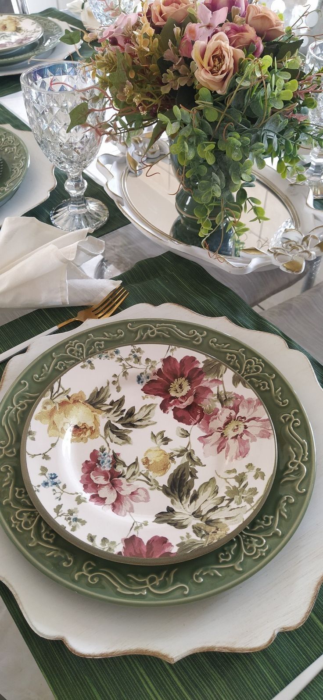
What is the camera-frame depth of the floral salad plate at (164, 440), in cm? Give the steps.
Opposite edges: (20, 453), (277, 453)
Real size parallel to the image plane ~ 24.2 cm
Size in pixels = 277 - 20 = 257 px
Focal length ~ 530 px
Distance from the camera = focal length * real size / size in pixels = 530 * 24.2 / 257 = 49.9 cm
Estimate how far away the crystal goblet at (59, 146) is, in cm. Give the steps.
Opposite edges: (52, 62), (78, 230)
Real size parallel to the image plane ~ 24.4 cm
Size in pixels = sqrt((78 - 52)**2 + (230 - 62)**2) = 170 px
Distance from the camera = focal length * real size / size in pixels = 530 * 24.4 / 170 = 76.1 cm
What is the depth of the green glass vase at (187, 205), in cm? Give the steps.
Opposite edges: (170, 161), (235, 243)
Real size parallel to the image plane ~ 15.2 cm
Size in pixels = sqrt((235 - 170)**2 + (243 - 161)**2) = 105 px
Distance from the camera = focal length * real size / size in pixels = 530 * 15.2 / 105 = 76.7 cm
